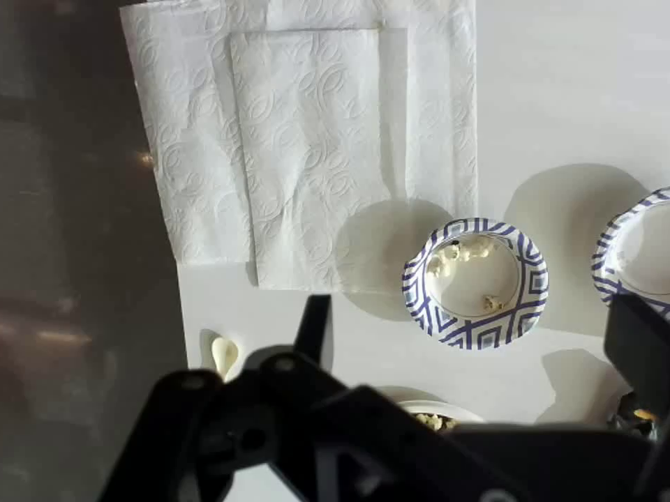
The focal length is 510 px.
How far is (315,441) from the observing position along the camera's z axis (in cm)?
9.7

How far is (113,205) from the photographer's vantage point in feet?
4.825

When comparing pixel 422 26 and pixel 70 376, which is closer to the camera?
pixel 422 26

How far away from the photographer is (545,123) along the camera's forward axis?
480 mm

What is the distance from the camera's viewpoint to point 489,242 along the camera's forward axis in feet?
1.710

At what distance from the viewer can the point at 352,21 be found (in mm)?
488

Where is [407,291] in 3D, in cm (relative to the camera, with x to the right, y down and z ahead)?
(7.8, 4.4, 54.2)

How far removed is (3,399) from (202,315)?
5.378 ft

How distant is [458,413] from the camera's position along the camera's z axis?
61.0cm

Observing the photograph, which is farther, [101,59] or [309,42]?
[101,59]

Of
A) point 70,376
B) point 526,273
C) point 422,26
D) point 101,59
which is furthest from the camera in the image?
point 70,376

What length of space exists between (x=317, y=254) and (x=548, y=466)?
0.504 metres

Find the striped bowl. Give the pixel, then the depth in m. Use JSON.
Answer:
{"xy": [483, 279], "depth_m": 0.547}

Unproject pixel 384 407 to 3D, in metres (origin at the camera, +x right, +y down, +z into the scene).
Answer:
(0.009, 0.029, 0.093)

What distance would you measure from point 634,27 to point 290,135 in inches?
13.19

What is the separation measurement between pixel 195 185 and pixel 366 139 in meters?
0.203

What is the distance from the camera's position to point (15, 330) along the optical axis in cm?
174.0

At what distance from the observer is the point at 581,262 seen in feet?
1.706
